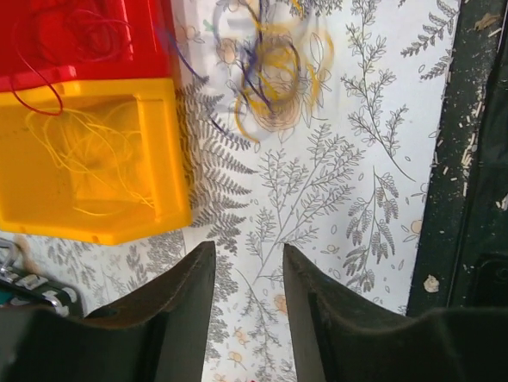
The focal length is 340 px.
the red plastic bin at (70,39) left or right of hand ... left
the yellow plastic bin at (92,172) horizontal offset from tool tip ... left: 16.5 cm
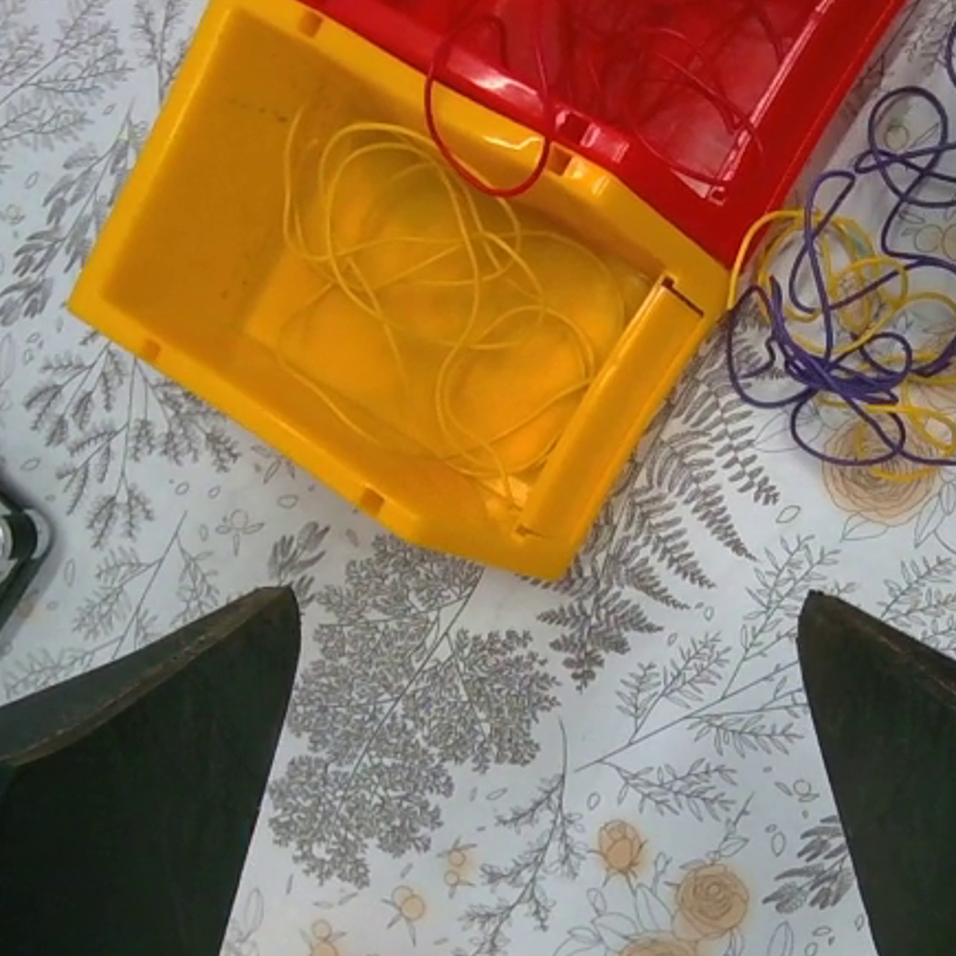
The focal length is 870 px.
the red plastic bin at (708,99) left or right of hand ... right
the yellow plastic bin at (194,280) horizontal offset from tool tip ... left: 12.9 cm
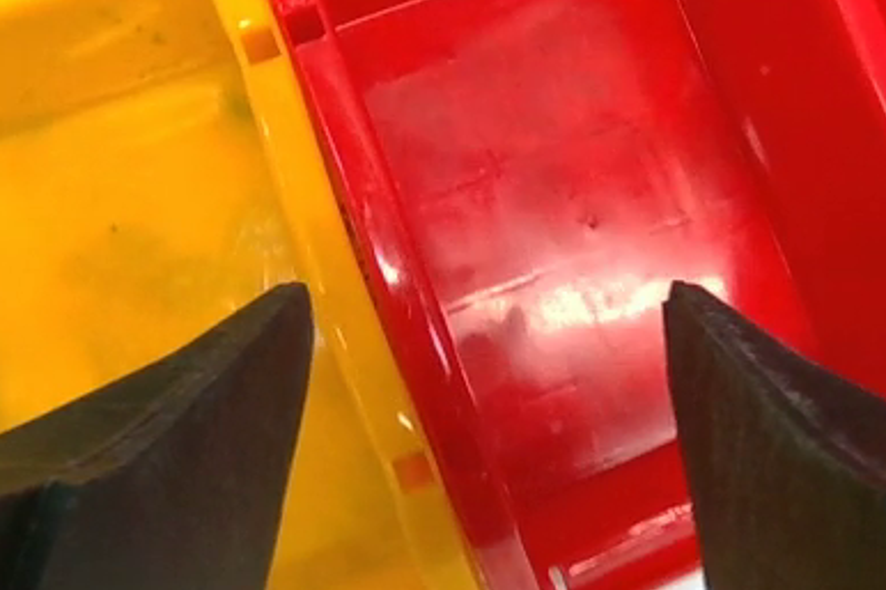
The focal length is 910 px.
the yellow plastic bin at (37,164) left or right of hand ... left
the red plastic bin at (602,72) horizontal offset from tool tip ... right: 3.2 cm
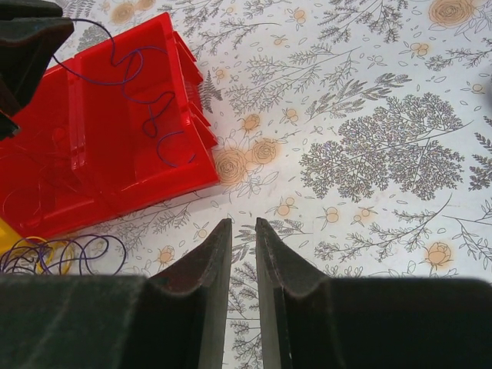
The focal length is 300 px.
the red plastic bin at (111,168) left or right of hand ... left
